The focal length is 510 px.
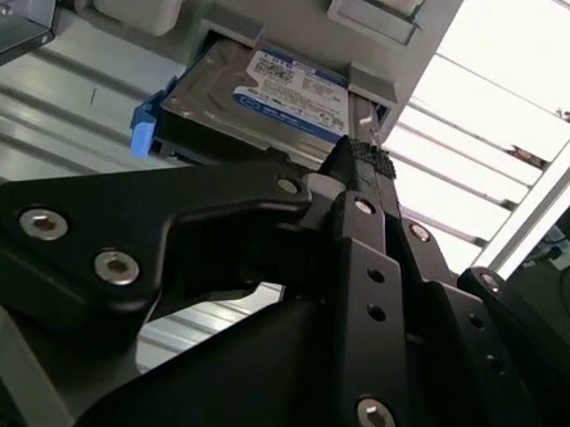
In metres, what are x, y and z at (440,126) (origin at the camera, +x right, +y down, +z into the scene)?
(0.112, -0.063, 0.358)

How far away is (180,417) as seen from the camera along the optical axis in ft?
0.205

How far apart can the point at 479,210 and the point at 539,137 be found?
0.072 m

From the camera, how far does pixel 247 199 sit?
0.102m

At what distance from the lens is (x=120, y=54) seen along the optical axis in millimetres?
353

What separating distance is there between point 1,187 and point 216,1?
276 mm

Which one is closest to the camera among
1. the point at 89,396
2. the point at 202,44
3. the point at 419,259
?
the point at 89,396

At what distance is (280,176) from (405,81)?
248 mm

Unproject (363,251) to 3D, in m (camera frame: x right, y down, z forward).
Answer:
(0.015, 0.007, 0.098)

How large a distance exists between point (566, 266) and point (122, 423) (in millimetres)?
1554

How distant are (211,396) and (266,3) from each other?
0.968 ft

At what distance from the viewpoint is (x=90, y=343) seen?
0.072 metres

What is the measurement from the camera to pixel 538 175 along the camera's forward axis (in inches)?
14.53

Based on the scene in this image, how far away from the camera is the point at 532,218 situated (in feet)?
1.280

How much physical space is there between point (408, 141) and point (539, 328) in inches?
10.84

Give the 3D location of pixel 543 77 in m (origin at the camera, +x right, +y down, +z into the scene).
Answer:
(0.176, -0.093, 0.331)

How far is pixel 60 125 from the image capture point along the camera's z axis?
388 millimetres

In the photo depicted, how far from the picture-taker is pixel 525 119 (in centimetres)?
34.8

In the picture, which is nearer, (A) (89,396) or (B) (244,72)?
(A) (89,396)

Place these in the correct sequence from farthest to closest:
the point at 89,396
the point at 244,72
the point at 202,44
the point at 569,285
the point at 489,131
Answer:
1. the point at 569,285
2. the point at 489,131
3. the point at 202,44
4. the point at 244,72
5. the point at 89,396

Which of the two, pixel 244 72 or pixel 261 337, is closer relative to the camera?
pixel 261 337

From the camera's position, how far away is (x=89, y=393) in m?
0.068
